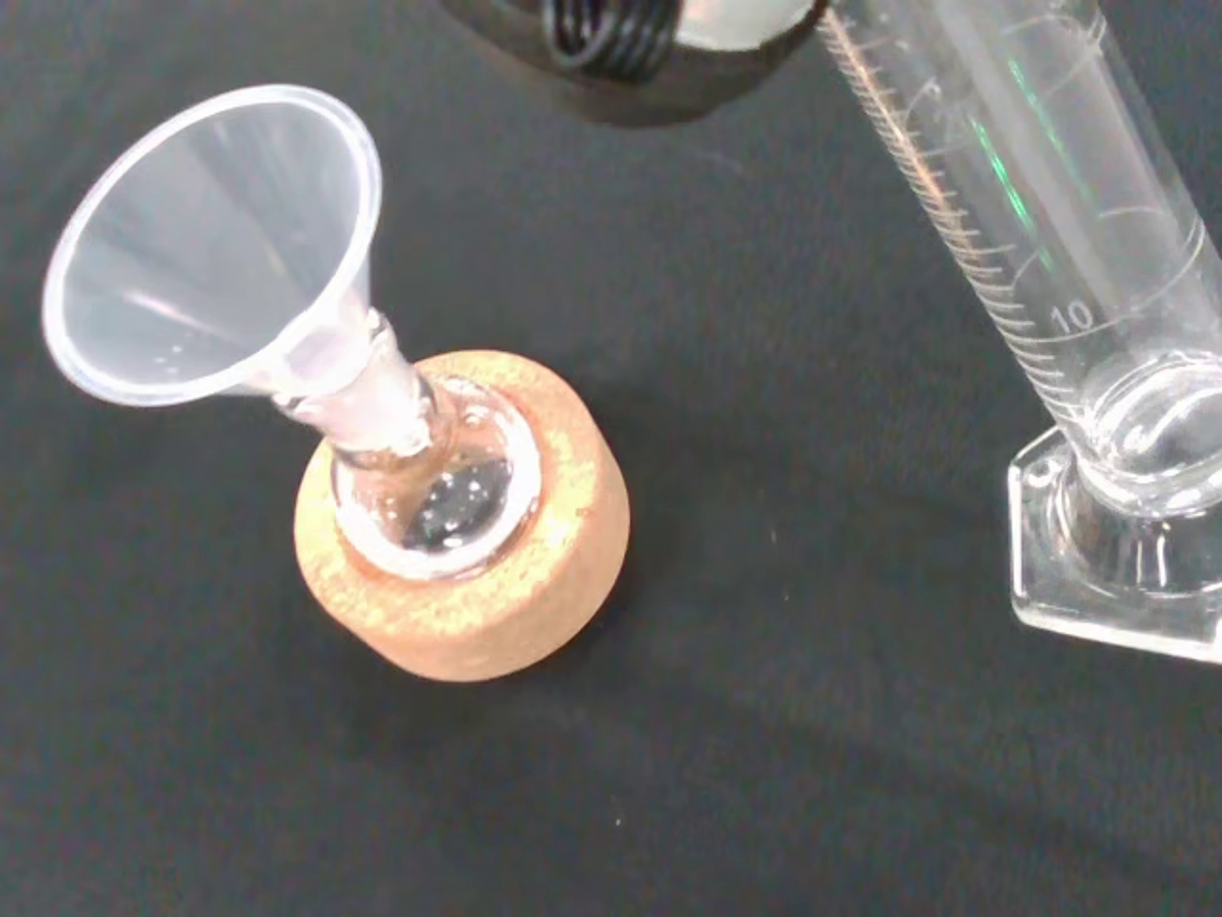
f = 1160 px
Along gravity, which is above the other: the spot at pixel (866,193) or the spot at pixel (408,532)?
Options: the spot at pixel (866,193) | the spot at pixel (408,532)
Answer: the spot at pixel (408,532)
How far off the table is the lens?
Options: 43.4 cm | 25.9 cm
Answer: 25.9 cm
